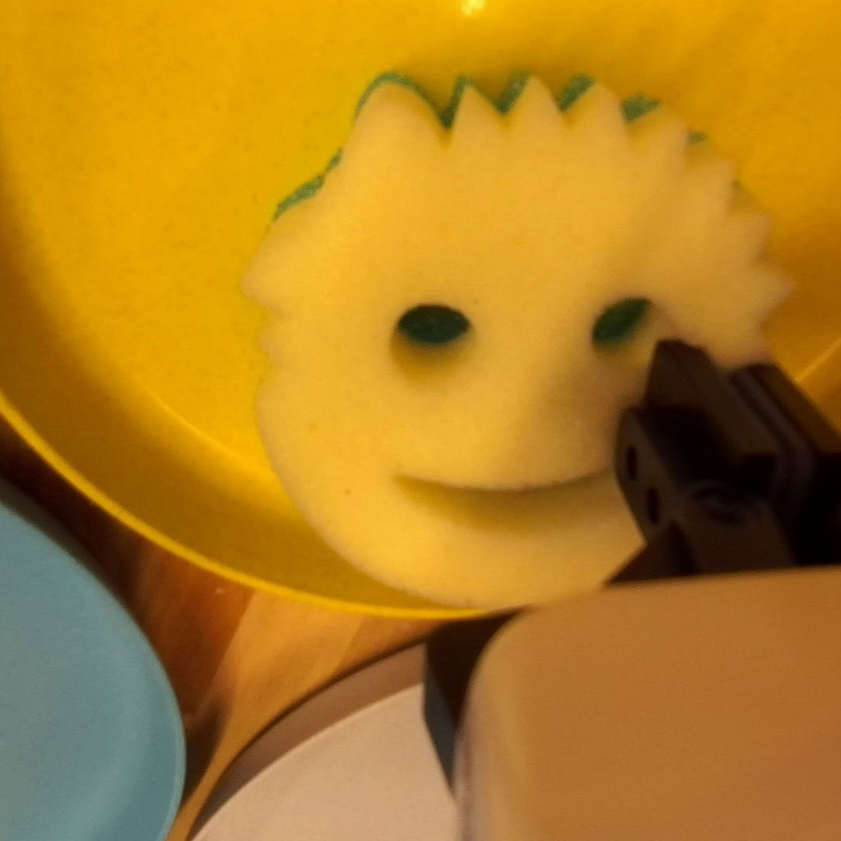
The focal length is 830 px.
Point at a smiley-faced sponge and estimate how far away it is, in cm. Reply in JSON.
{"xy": [441, 414], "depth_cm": 15.1}
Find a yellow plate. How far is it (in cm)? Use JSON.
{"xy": [83, 297], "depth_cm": 17.1}
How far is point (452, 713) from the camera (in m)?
0.09
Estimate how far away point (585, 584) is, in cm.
17.0
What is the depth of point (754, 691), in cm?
6.8
